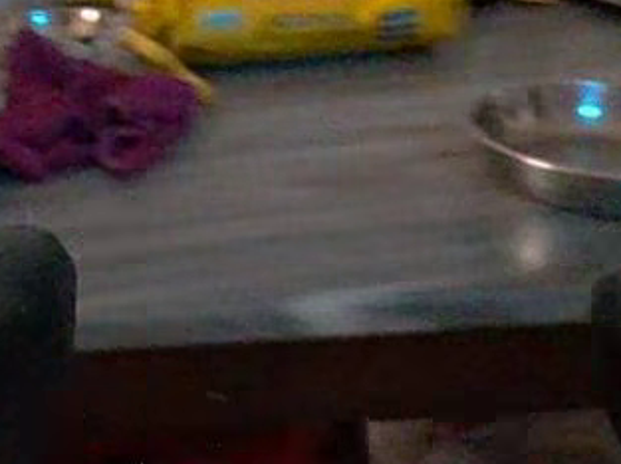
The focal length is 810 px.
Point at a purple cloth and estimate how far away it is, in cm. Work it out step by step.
Pixel: (72, 114)
Opposite edges: (7, 97), (167, 151)
Size in pixels = √((167 - 7)² + (151 - 97)²) = 169 px
Physical size ≈ 10.3 cm
Distance from the camera = focal length × physical size / size in pixels = 810 × 10.3 / 169 = 49.4 cm
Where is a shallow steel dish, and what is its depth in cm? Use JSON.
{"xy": [616, 151], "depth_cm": 43.5}
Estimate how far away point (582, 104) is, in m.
0.460
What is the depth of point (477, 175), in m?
0.428
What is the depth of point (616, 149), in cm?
43.7
